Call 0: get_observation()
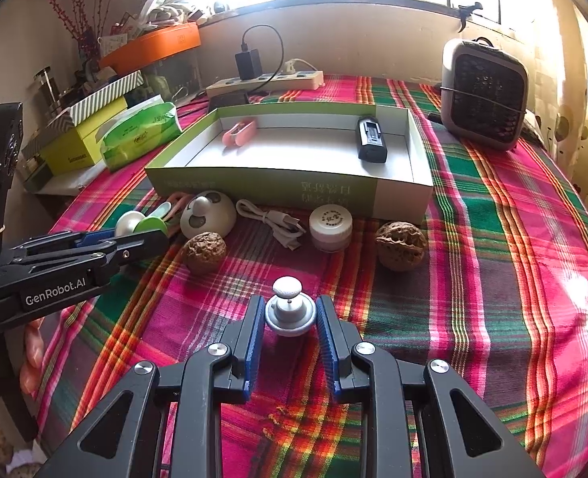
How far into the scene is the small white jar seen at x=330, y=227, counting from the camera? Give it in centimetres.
approximately 14.6 cm

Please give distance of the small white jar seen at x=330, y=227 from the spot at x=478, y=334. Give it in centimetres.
approximately 11.1 cm

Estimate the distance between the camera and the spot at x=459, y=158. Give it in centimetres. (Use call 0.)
approximately 21.8 cm

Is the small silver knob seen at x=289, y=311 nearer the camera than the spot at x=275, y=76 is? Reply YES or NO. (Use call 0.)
YES

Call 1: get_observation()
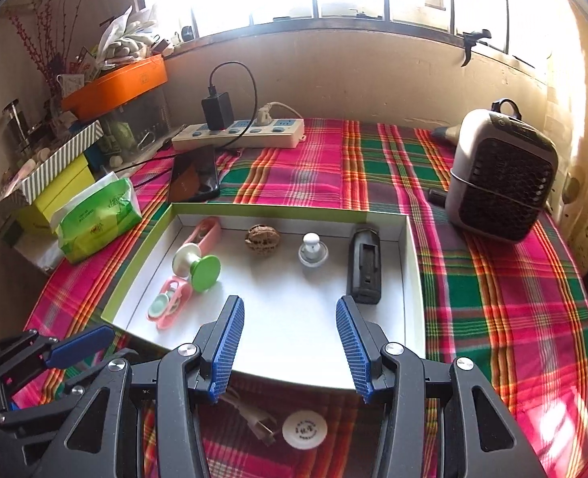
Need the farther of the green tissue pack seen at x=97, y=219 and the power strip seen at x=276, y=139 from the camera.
the power strip

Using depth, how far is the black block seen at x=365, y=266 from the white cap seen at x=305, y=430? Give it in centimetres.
approximately 12.7 cm

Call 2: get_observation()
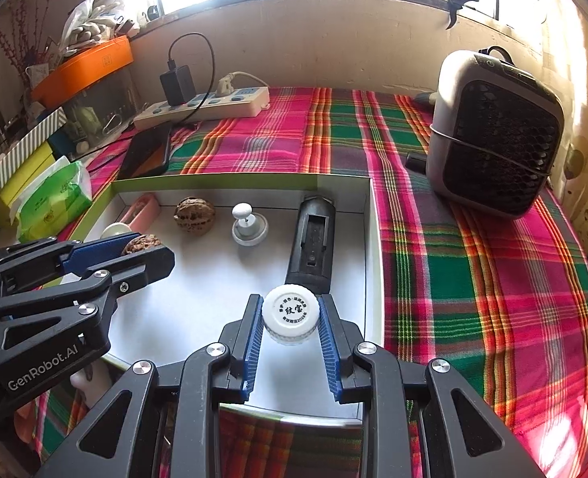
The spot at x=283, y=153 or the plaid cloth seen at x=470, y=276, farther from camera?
the spot at x=283, y=153

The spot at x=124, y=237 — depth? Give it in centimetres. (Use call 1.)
approximately 27.3 cm

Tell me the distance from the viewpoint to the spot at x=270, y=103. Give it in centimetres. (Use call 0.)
approximately 26.7 cm

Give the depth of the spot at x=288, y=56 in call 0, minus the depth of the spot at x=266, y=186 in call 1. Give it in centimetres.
19.2 cm

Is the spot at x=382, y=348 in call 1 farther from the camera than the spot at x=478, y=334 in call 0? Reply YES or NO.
NO

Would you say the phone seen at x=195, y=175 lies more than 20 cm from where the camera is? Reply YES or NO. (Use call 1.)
YES

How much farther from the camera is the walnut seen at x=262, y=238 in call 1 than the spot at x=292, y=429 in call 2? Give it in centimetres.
11.4 cm

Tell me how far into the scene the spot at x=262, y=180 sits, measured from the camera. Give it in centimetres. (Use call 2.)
approximately 17.4 cm

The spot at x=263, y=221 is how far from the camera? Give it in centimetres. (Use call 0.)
approximately 17.6 cm

